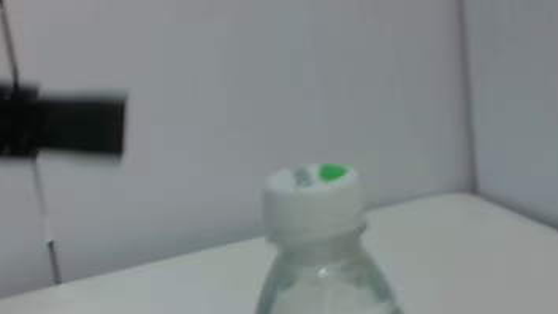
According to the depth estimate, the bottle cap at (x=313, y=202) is 29.6cm from the camera.
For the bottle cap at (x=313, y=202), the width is 3.1cm.
